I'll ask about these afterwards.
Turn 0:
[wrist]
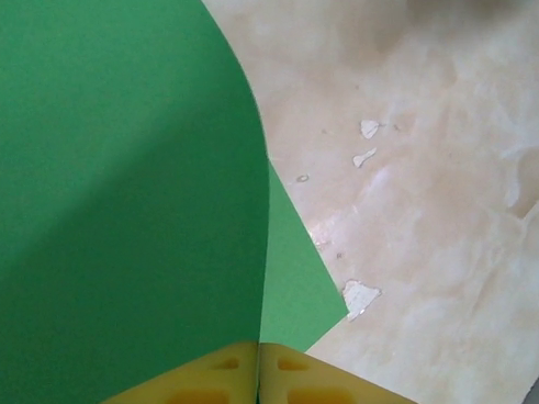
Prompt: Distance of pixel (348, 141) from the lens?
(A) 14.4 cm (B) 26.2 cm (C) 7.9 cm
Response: A

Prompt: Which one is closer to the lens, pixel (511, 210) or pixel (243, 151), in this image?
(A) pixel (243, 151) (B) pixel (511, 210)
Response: A

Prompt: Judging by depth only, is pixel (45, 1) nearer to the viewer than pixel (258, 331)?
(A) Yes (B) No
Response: A

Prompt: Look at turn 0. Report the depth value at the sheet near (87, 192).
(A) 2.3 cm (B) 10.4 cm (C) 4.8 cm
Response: B

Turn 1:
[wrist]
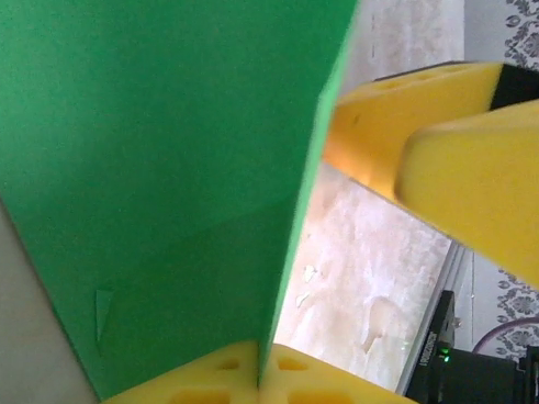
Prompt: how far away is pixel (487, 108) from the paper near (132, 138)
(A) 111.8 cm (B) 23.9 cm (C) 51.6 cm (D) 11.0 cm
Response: D

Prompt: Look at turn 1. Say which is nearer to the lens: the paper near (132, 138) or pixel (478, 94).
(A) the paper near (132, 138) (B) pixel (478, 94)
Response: A

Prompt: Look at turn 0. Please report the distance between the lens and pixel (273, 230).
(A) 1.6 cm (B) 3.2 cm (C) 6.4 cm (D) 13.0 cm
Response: D

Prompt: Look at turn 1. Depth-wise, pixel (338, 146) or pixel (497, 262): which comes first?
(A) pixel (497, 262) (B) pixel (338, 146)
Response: A

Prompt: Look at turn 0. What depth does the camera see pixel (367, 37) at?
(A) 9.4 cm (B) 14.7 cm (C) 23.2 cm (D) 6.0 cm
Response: B

